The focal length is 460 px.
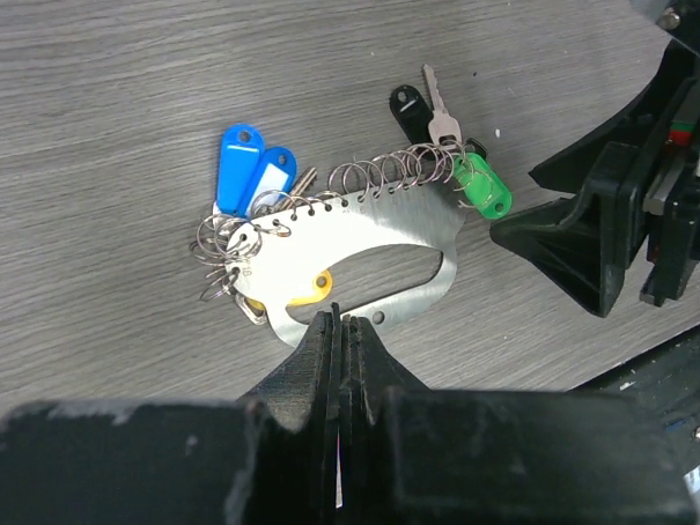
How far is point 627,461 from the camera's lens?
0.03m

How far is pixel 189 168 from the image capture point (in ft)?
0.76

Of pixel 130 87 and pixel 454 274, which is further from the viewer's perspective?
pixel 454 274

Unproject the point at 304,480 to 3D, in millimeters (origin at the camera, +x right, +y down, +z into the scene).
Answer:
(-6, 27, 55)

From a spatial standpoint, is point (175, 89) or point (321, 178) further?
point (321, 178)

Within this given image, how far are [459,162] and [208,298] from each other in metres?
0.17

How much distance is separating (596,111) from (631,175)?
0.651 ft

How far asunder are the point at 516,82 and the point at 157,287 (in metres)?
0.25

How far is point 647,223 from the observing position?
0.19 m

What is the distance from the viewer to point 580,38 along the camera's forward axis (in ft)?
1.03

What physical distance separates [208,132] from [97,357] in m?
0.12

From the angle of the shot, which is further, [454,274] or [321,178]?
[454,274]

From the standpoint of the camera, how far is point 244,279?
23.8 cm

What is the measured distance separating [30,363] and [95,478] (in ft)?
0.74

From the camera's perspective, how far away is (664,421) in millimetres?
357

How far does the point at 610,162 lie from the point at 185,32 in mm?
205

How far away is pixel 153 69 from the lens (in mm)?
224

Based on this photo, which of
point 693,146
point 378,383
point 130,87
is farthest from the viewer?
point 130,87

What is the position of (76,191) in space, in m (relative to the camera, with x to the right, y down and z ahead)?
(-0.129, -0.034, 0.214)

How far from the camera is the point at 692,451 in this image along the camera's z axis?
0.37m

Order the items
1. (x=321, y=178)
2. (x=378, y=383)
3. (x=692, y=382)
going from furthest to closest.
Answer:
(x=692, y=382)
(x=321, y=178)
(x=378, y=383)

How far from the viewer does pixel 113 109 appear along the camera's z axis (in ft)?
0.72

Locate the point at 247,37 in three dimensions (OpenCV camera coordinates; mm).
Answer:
(-54, -118, 239)
